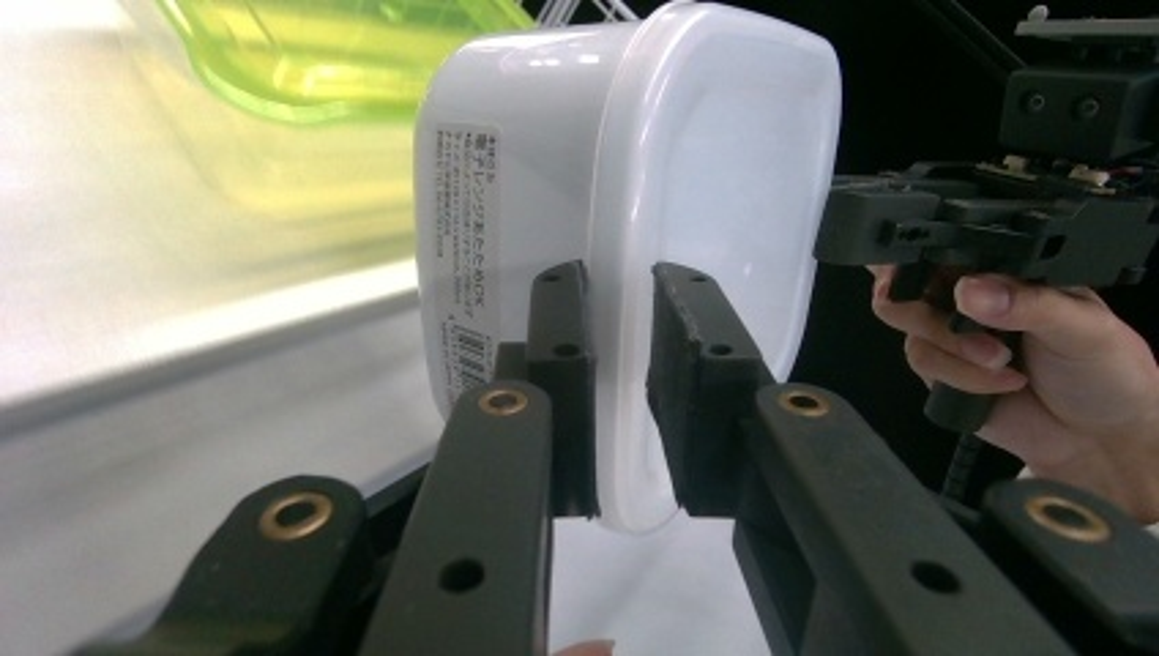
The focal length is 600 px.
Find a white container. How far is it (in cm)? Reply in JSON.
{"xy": [624, 143], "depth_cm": 11.6}
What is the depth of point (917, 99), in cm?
106.4
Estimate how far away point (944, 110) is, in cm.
104.3
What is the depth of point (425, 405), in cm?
39.4
